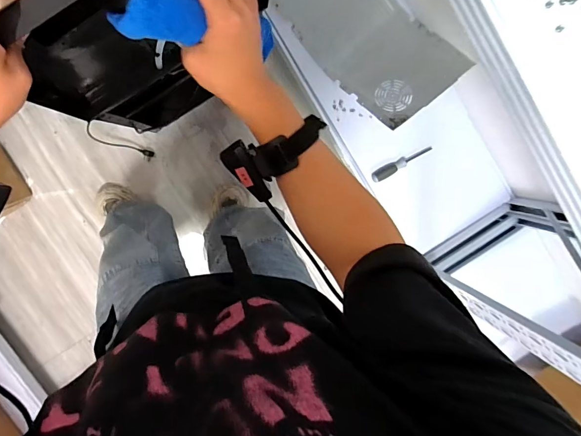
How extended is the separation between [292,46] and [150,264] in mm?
792

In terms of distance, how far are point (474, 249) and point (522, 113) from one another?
3.148 feet

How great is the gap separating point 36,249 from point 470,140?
147.6 centimetres

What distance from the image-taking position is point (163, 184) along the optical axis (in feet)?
4.196

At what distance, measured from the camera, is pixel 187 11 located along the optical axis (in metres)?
0.317

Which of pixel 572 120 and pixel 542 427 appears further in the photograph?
pixel 572 120

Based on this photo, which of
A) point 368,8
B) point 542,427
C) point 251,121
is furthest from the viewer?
point 368,8

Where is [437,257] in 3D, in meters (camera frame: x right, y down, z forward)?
(0.467, 0.120, 1.367)

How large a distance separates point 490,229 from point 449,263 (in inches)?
7.70

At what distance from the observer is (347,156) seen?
49.81 inches

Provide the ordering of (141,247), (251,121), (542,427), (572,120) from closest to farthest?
1. (542,427)
2. (251,121)
3. (141,247)
4. (572,120)

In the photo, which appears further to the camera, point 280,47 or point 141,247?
point 280,47

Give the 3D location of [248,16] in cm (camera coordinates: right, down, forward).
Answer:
(-3.9, -18.5, 33.8)

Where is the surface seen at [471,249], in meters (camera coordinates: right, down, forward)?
(0.587, 0.096, 1.402)

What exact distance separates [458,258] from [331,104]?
665mm

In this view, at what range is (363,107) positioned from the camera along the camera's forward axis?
1209mm

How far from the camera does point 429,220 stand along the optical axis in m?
1.342

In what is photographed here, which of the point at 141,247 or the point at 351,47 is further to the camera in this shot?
the point at 351,47

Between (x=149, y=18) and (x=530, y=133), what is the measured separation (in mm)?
480

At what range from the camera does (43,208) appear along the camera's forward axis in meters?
1.224

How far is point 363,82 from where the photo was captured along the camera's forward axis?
1277 millimetres

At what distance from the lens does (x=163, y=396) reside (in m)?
0.310

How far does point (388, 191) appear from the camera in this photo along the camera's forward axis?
52.95 inches
